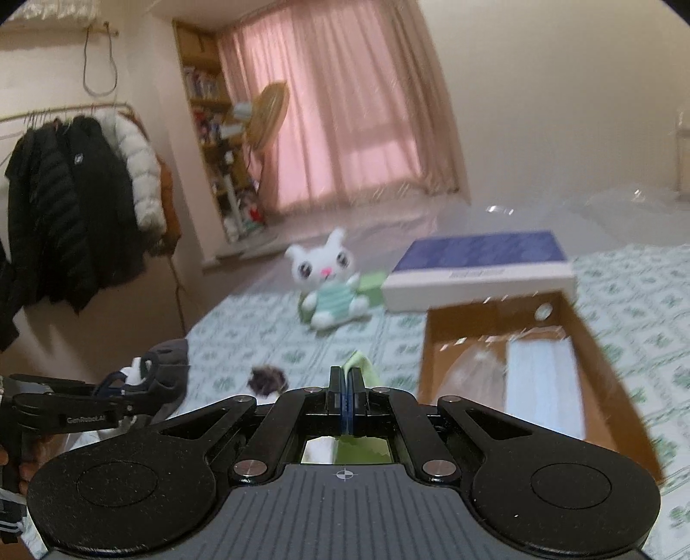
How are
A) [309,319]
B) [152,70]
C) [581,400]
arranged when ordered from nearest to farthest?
[581,400] → [309,319] → [152,70]

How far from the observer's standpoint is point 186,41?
1.528 m

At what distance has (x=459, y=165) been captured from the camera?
1490mm

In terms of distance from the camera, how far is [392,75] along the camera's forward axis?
172.7 cm

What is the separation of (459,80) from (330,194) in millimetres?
1263

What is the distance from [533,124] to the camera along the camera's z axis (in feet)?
3.420

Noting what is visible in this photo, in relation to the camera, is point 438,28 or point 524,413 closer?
point 524,413

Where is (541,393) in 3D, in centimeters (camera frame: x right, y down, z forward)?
(23.3, 11.2, 31.7)

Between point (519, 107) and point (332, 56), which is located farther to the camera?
point (332, 56)

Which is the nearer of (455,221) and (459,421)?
(459,421)

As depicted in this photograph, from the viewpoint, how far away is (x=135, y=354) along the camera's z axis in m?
1.370

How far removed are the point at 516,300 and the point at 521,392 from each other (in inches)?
5.96

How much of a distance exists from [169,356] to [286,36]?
2450 mm

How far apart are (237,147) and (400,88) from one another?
109.2cm

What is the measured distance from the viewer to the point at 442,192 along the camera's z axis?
1892mm

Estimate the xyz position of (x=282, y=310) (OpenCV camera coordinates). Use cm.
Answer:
(-14.3, 3.0, 75.4)

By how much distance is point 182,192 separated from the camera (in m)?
1.601

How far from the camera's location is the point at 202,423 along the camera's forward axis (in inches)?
2.96

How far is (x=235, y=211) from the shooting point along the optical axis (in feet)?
5.704

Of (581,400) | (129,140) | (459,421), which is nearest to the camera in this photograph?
(459,421)

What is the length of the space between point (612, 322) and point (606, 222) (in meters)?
0.607

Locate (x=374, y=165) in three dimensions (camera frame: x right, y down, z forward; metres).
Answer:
(0.208, -0.877, 2.020)

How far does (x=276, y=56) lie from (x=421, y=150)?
128.1 cm
